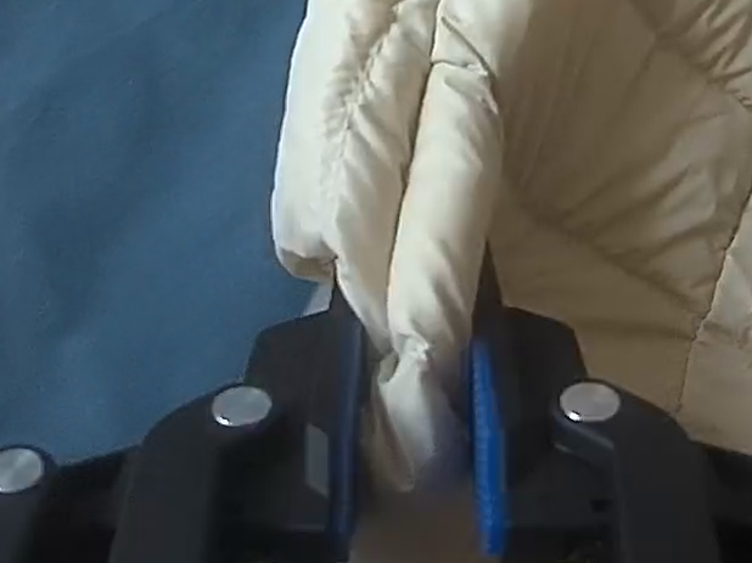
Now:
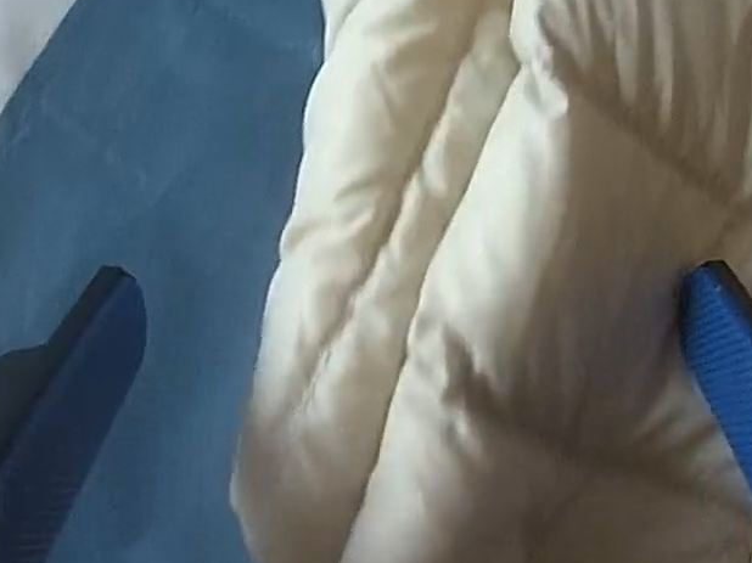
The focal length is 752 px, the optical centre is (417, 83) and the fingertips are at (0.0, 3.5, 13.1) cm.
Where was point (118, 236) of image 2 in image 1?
[100, 51]
